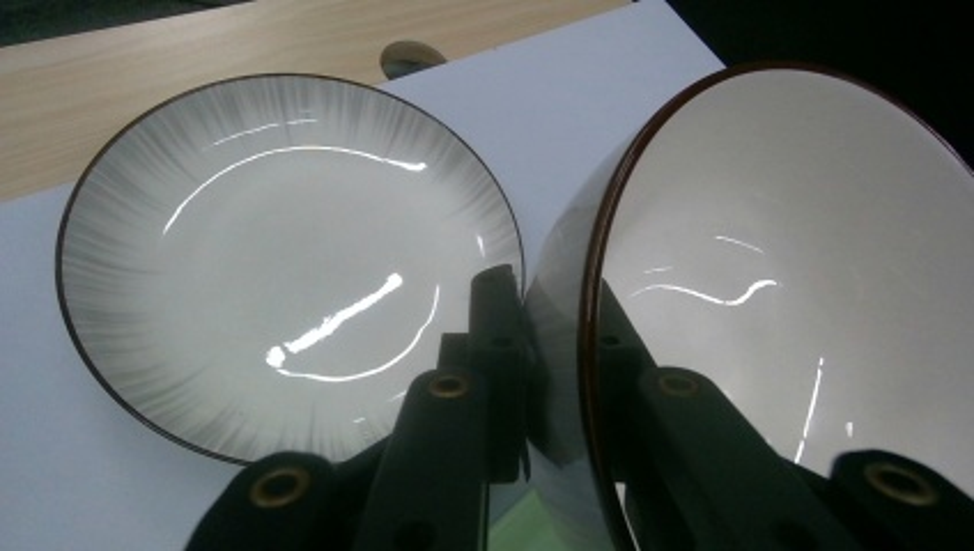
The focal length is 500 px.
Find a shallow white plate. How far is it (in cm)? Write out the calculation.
Location: (288, 221)
Opposite edges: (140, 416), (402, 103)
Size in pixels = sqrt((402 - 140)**2 + (416 - 103)**2) = 408 px
Real size ~ 17.6 cm
Depth = focal length * real size / size in pixels = 500 * 17.6 / 408 = 21.6 cm
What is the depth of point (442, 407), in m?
0.06
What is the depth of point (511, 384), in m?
0.07
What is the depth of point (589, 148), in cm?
32.2
